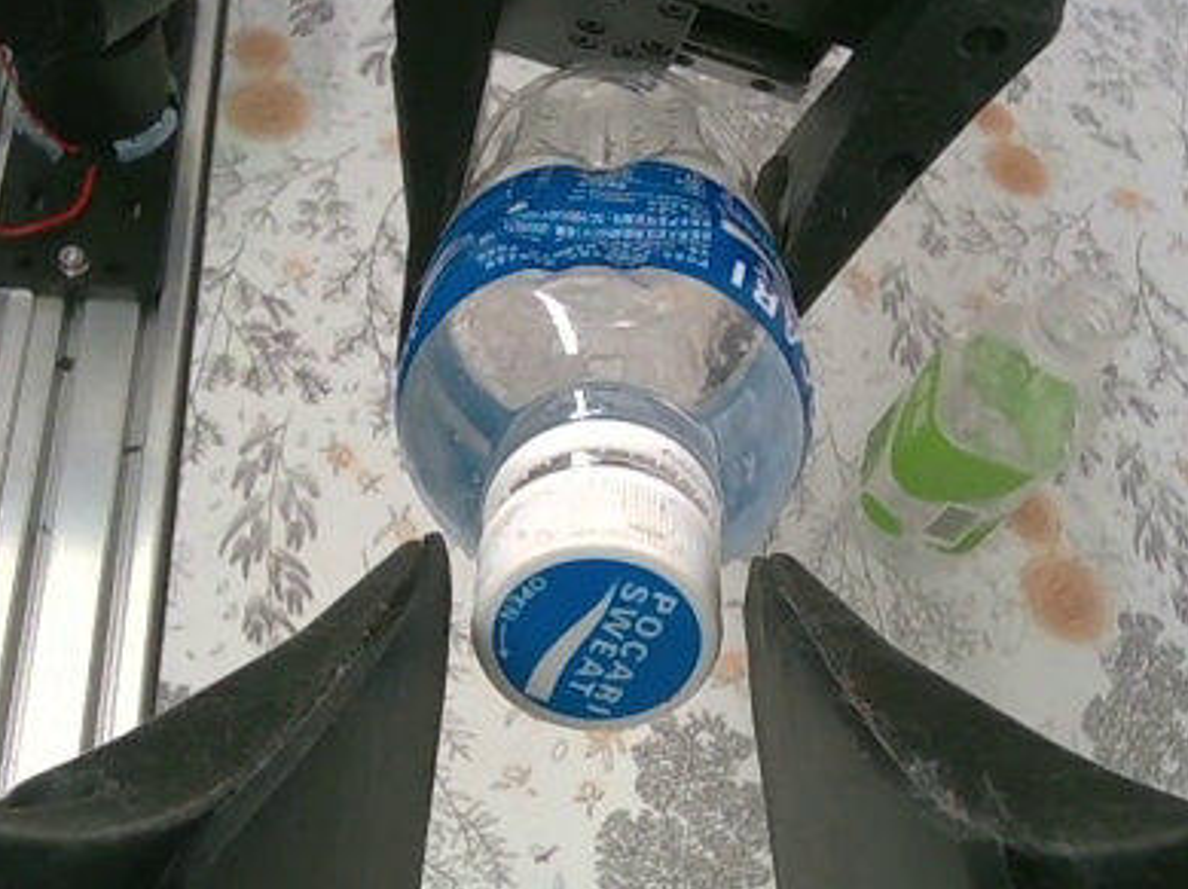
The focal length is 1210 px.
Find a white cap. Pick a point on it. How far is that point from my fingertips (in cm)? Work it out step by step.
Where the fingertips would meet: at (596, 578), depth ≈ 14.9 cm
White cap: at (594, 618), depth ≈ 13.9 cm
Ahead = object depth - fingertip depth = 13.9 - 14.9 = -1.0 cm
Right of the fingertips ≈ 0.0 cm
Down from the fingertips ≈ 0.3 cm
Total distance = √(ahead² + right² + down²) = √((-1.0)² + 0.0² + 0.3²) = 1.0 cm
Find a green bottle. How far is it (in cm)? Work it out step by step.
Location: (1003, 410)
Opposite edges: (935, 359), (1061, 465)
Size in the image = √((1061 - 935)² + (465 - 359)²) = 165 px
Actual size ≈ 6.0 cm
Distance = focal length × actual size / size in the image = 1210 × 6.0 / 165 = 44.0 cm
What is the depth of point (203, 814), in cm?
6.9
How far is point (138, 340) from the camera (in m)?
0.507
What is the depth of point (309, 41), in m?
0.611
